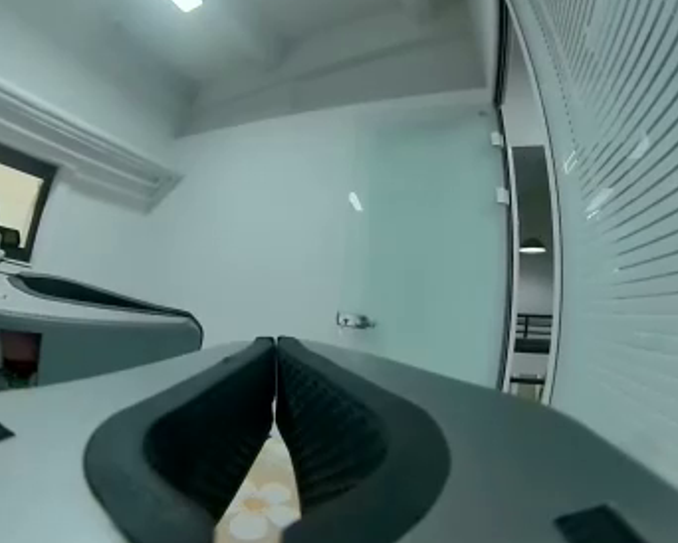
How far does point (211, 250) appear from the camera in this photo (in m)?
2.353

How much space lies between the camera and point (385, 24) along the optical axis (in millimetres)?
2025

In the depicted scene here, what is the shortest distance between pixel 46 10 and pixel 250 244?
9.562ft

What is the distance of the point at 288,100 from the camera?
2293mm

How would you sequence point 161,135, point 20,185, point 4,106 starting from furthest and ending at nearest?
point 161,135 → point 20,185 → point 4,106

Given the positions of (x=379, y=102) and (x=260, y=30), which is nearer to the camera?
(x=379, y=102)

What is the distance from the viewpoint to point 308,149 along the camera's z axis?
6.848 feet

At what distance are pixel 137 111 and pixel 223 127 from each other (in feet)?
3.306

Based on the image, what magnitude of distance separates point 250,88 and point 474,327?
9.048ft

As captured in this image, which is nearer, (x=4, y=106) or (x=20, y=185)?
(x=4, y=106)

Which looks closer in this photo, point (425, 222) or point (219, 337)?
point (425, 222)

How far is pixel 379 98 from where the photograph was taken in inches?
77.71

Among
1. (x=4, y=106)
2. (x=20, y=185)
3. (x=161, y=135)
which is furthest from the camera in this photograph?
(x=161, y=135)

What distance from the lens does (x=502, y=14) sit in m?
0.961

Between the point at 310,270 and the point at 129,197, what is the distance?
2.229 meters

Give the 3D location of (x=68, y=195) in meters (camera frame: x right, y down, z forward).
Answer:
(-2.523, -0.582, 2.048)

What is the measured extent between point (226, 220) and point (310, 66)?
1589 millimetres

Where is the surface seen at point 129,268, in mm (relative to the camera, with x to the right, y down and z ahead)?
(-2206, 73, 2764)

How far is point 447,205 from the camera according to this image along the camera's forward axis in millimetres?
1683

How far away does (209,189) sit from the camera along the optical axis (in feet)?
8.065

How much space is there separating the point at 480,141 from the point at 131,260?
3.332 m

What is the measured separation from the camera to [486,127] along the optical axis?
161.5 cm

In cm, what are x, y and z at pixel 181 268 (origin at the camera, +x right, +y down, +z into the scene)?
(-139.1, 2.5, 247.4)
